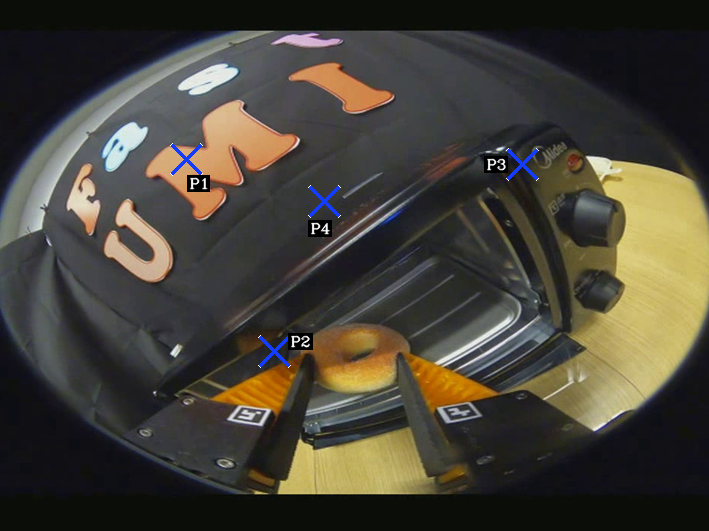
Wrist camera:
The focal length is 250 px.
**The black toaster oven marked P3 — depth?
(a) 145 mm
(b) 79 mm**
(b)

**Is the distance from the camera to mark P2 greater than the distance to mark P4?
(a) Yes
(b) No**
(b)

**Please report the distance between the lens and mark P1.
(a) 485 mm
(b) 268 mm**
(a)

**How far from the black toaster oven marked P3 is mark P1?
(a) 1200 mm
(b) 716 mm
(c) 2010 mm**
(b)

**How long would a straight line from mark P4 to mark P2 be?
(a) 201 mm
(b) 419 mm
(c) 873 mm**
(b)

